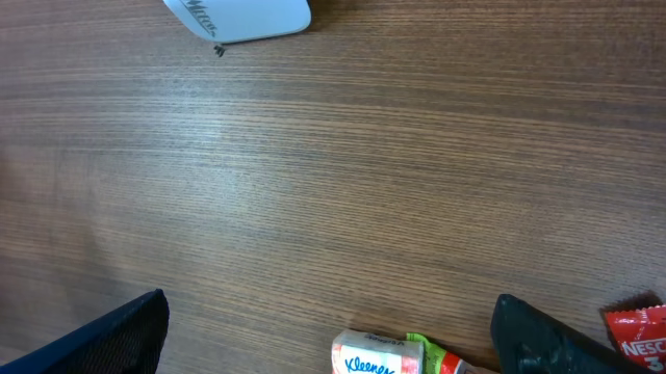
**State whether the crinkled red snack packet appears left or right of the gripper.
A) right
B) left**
A

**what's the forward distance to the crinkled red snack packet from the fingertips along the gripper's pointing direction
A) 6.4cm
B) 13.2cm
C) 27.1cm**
A

